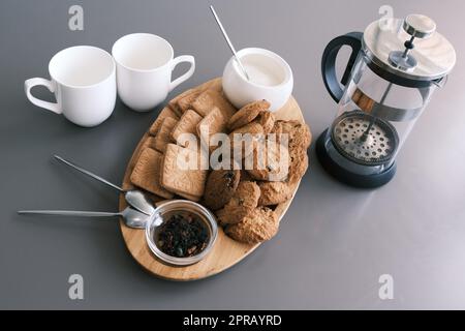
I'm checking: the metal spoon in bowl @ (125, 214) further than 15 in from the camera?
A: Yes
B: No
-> A
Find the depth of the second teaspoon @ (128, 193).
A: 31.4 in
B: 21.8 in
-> A
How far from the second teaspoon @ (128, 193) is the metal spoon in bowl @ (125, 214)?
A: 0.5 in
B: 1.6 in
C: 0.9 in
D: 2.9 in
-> C
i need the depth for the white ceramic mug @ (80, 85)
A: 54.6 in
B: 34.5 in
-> B
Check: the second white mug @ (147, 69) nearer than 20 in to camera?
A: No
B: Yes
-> A
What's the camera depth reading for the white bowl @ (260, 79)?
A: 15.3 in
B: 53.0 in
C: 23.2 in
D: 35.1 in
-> D
